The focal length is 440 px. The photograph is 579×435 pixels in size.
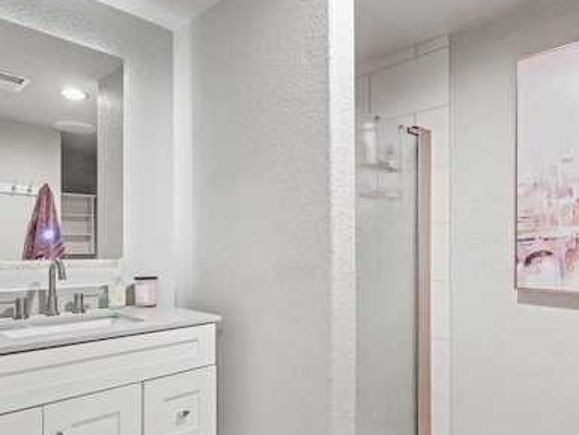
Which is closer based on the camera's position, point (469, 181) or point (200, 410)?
point (200, 410)

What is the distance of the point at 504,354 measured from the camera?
6.74ft

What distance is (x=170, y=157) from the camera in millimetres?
2247

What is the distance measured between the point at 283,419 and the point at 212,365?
0.35m

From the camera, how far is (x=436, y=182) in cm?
237

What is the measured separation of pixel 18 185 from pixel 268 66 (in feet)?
3.63

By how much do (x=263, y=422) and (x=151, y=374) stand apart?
1.67 ft

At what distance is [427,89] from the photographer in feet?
8.04

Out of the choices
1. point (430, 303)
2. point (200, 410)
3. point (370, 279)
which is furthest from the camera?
point (430, 303)

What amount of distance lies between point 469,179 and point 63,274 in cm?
192

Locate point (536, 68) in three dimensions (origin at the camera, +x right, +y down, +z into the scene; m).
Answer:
(1.10, -0.66, 2.01)

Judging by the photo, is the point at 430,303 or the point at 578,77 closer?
the point at 578,77

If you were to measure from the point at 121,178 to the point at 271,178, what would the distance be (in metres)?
0.77

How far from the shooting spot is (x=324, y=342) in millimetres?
1531

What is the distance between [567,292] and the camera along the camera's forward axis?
186cm

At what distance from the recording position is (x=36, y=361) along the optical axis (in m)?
1.30

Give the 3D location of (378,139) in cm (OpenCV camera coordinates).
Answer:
(41, -35, 205)

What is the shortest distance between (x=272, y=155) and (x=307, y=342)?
2.39ft

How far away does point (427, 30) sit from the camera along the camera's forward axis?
2.35m

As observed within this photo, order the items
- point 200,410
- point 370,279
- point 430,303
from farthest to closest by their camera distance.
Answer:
1. point 430,303
2. point 370,279
3. point 200,410

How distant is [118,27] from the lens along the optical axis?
2130mm

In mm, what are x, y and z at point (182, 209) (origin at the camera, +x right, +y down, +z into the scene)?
(-529, -31, 2234)
